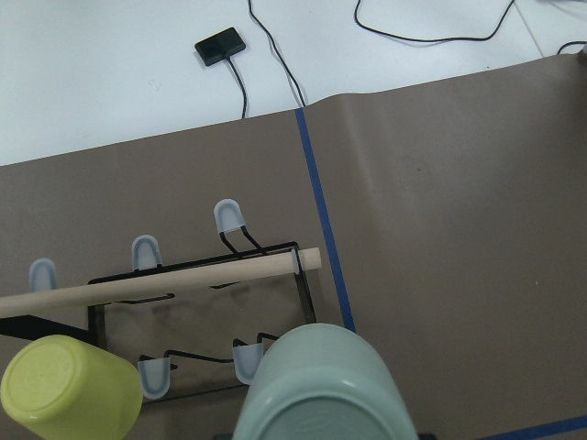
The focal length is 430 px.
How far does the camera sit from the spot at (x=374, y=142)? (in centimetres) Number only. 51.1
Guess how far the spot at (x=387, y=170) is from the lens. (in centimetres) Number only. 49.7
Depth ordering question: the spot at (x=82, y=88) in front of the spot at (x=168, y=300) relative to the camera? No
Based on this photo, what's the distance between the spot at (x=227, y=321) and the spot at (x=248, y=155)? (in centimetres) Number only. 19.8
am i right that the spot at (x=227, y=321) is further from camera than the spot at (x=33, y=100) No
Report the depth value at the spot at (x=248, y=155). (in centimetres) Number only. 51.6
